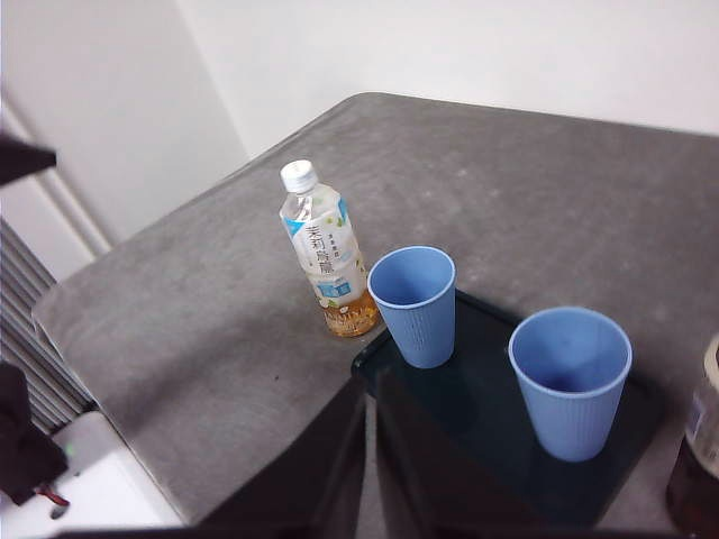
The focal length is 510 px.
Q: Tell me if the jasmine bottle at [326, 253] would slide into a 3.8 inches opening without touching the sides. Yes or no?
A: Yes
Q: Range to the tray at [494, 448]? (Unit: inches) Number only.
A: 17.3
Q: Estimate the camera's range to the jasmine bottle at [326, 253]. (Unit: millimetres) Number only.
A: 500
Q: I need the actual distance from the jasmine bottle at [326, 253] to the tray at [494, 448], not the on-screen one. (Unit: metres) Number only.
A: 0.236
